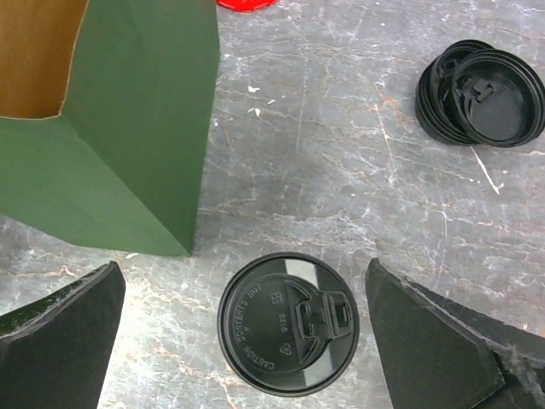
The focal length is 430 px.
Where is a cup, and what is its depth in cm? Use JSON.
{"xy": [288, 323], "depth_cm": 26.3}
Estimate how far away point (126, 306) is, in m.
0.38
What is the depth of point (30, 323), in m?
0.09
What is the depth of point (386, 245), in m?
0.39
